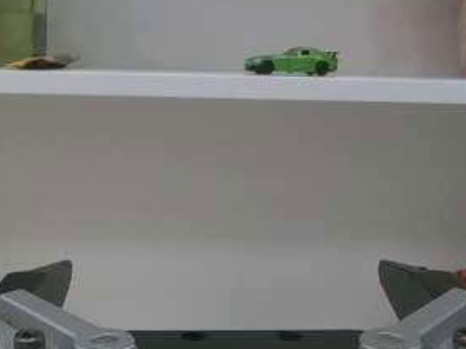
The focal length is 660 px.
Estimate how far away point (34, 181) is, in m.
0.762
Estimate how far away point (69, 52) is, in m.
0.749
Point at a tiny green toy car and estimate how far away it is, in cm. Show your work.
Location: (299, 59)
Endpoints: (246, 60), (336, 60)
Size in the image = 336 - 246 = 90 px
Actual size ≈ 7.9 cm
Distance = focal length × actual size / size in the image = 660 × 7.9 / 90 = 57.9 cm
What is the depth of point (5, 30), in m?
0.617
